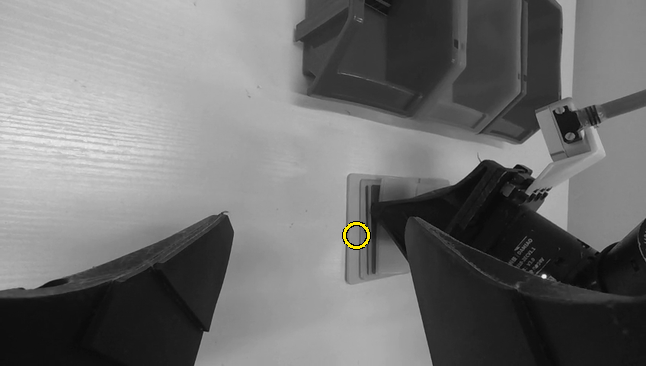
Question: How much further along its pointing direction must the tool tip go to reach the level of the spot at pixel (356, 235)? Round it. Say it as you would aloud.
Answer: Eight centimetres.

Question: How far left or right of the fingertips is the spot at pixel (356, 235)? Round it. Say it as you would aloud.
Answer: Right three centimetres.

